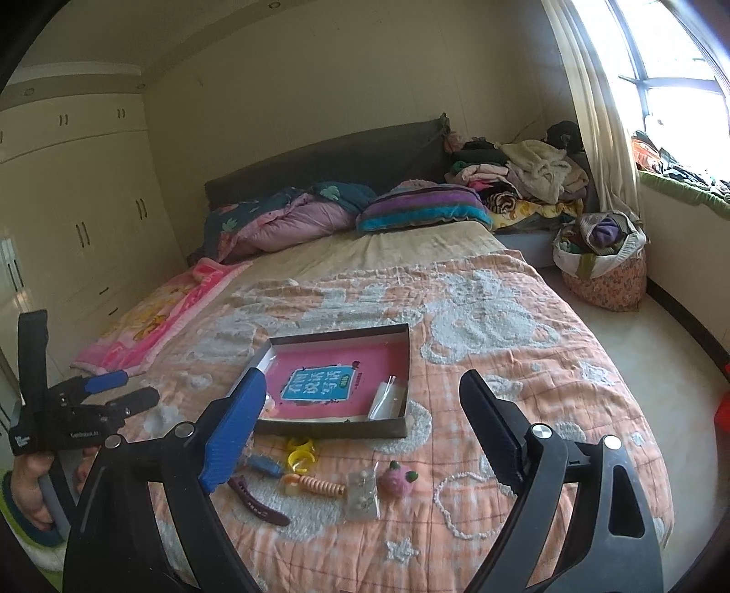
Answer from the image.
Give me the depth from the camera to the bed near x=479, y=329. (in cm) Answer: 50.3 centimeters.
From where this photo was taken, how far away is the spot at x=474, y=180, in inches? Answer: 57.6 inches.
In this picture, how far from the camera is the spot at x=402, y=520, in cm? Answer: 23.2 centimeters.
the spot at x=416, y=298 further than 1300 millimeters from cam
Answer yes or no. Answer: No.
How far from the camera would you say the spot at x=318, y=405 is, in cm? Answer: 41.8 centimeters.
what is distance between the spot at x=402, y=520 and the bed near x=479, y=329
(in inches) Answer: 14.7 inches.
